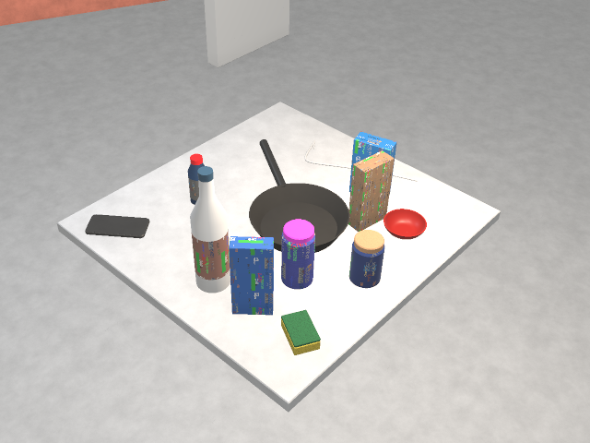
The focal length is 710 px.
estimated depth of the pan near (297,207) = 1.78 m
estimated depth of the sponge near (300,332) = 1.43 m
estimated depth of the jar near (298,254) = 1.49 m
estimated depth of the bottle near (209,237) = 1.45 m
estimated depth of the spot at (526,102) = 3.41 m
